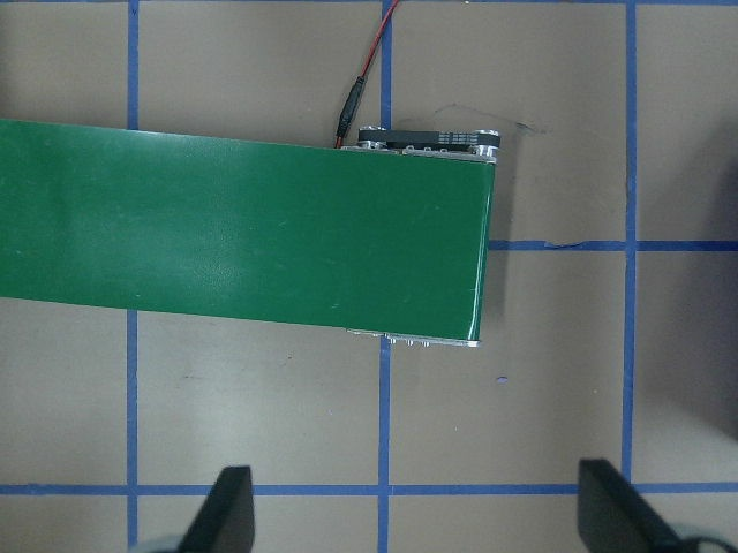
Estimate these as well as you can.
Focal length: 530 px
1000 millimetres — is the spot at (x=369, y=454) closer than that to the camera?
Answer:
Yep.
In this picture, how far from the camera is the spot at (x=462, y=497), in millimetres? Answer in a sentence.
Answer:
In camera coordinates, the spot at (x=462, y=497) has a depth of 523 millimetres.
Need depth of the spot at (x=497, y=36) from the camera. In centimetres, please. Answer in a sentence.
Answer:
The spot at (x=497, y=36) appears at a camera distance of 51.3 centimetres.
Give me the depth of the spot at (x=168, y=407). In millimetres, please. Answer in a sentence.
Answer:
The spot at (x=168, y=407) has a depth from the camera of 517 millimetres.
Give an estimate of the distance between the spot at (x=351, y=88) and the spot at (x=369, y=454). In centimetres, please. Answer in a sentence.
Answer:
The 3D distance between the spot at (x=351, y=88) and the spot at (x=369, y=454) comes to 35.6 centimetres.
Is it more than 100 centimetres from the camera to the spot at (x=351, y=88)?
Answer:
Nope.
